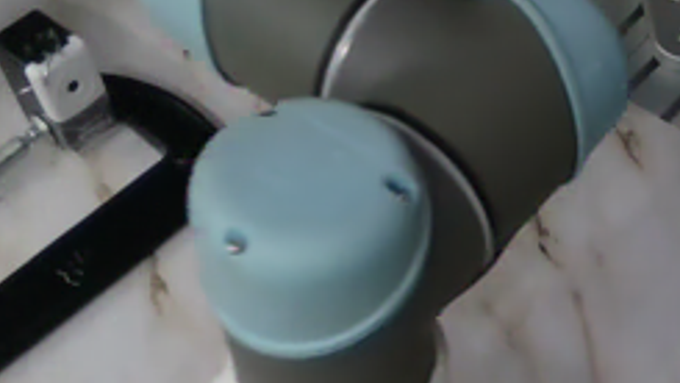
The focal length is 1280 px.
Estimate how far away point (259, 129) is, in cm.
40.5
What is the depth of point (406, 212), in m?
0.393
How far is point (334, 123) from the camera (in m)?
0.407
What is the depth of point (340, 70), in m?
0.466
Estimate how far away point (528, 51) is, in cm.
45.7
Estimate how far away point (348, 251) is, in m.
0.383
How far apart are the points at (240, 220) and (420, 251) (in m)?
0.058
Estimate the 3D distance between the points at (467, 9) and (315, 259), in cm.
13.7
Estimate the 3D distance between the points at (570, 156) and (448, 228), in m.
0.068
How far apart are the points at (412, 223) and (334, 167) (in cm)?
3.0
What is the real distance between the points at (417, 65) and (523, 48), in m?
0.038
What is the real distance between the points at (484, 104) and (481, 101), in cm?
0.1
